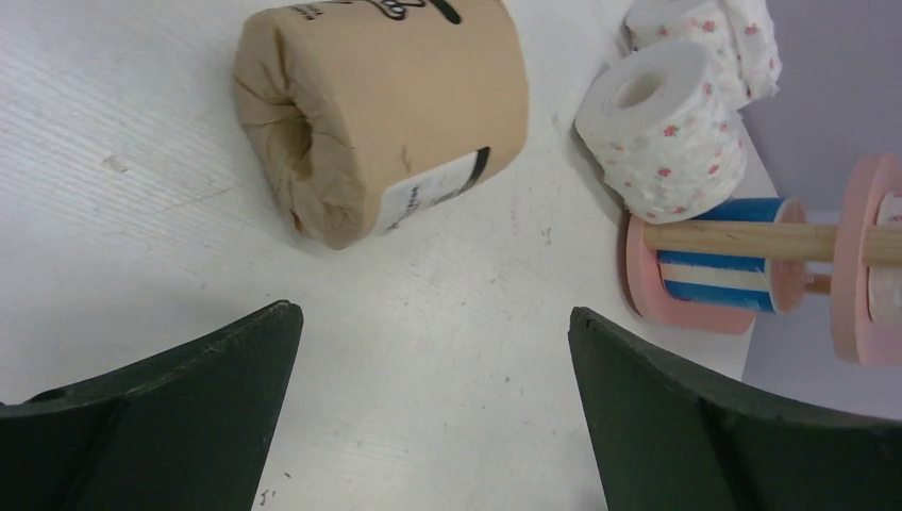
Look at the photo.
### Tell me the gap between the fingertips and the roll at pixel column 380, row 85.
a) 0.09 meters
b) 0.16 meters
a

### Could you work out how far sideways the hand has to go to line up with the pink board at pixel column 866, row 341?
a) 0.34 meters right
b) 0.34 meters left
a

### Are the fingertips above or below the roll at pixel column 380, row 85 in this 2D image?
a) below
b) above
a

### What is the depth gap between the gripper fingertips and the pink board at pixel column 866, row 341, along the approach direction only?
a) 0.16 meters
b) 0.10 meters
b

